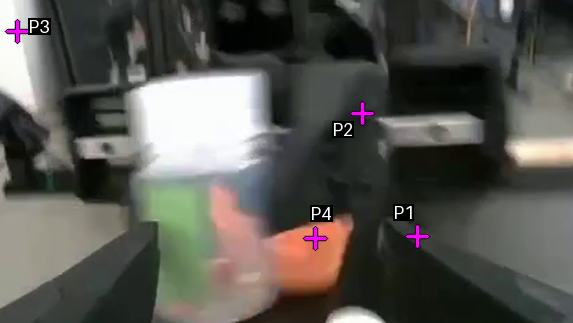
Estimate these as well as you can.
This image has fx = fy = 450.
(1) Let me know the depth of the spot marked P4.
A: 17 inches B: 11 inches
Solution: A
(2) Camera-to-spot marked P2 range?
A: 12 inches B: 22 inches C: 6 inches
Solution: C
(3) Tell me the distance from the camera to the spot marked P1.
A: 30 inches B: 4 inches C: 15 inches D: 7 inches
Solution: B
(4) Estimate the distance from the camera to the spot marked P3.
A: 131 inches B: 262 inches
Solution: A
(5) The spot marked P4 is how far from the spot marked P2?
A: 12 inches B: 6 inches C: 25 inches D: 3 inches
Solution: A
